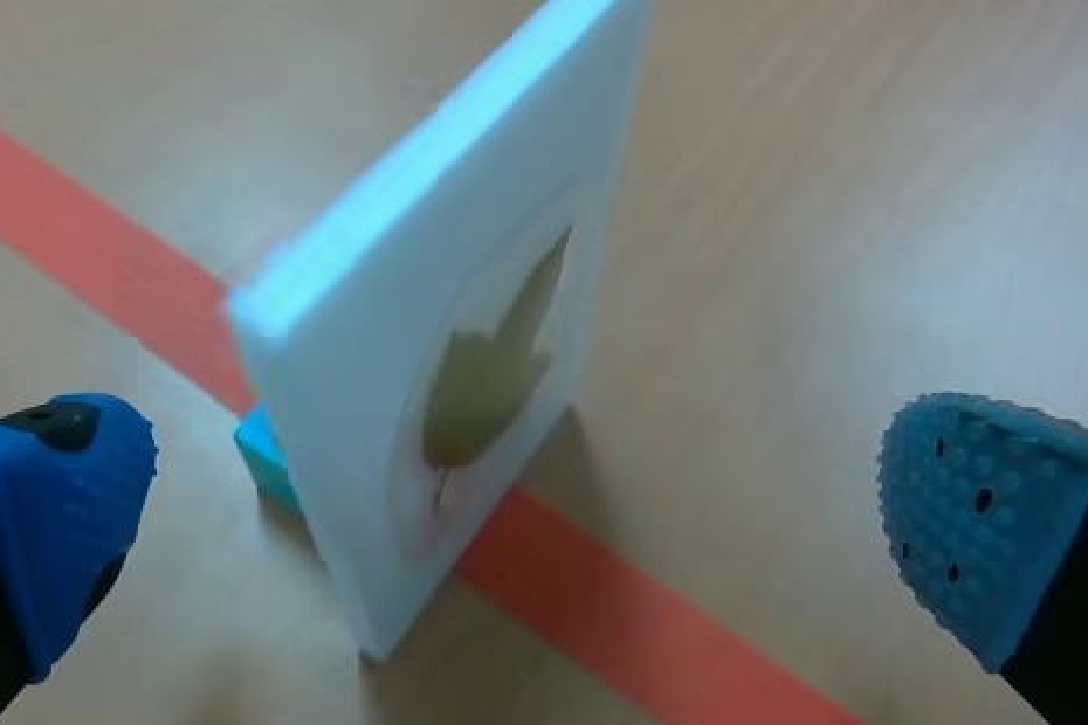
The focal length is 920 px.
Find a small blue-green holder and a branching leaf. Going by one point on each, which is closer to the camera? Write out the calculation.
Small blue-green holder: at (246, 438), depth ≈ 14.1 cm
Branching leaf: at (487, 380), depth ≈ 11.7 cm
Comparison: 11.7 < 14.1
Answer: branching leaf
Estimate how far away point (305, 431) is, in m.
0.081
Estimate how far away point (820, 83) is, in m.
0.206
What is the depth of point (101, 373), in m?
0.167
